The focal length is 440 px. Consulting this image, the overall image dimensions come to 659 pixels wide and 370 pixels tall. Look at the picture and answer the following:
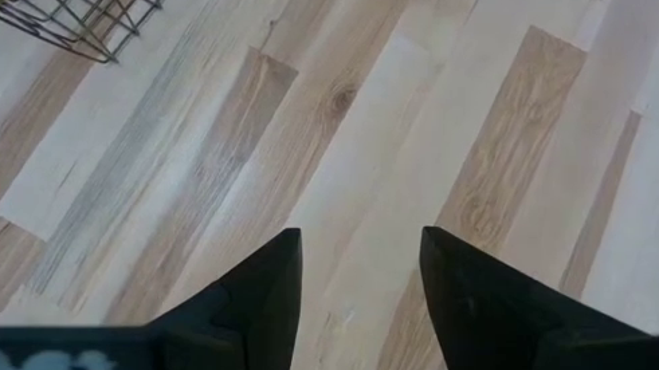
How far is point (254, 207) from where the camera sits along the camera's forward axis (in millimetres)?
290

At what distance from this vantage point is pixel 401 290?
284mm

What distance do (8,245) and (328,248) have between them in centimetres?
20.9

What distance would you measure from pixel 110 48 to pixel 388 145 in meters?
0.209

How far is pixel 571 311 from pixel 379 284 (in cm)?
22.4

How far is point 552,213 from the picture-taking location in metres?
0.294

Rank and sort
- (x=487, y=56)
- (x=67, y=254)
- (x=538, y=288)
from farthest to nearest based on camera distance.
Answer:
(x=487, y=56) > (x=67, y=254) > (x=538, y=288)

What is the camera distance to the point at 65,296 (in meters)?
0.277

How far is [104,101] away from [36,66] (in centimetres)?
5.7

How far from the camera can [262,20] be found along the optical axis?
0.312 meters

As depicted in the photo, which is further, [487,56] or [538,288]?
[487,56]

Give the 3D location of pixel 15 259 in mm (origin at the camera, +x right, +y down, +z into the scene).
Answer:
(-204, 48, 280)

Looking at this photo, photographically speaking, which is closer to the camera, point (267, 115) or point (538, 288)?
point (538, 288)

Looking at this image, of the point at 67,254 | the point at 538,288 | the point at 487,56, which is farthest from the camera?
the point at 487,56

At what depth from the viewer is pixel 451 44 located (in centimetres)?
31.2

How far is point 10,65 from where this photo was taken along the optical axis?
301 millimetres

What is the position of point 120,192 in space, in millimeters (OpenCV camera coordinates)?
(-140, 5, 289)

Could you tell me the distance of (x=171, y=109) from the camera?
0.981ft

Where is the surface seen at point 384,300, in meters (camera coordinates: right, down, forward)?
(0.035, 0.075, 0.283)

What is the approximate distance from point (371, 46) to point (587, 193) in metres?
0.181

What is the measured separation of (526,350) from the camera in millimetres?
62

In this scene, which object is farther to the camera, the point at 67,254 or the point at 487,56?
the point at 487,56

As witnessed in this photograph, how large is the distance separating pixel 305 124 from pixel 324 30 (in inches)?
2.84
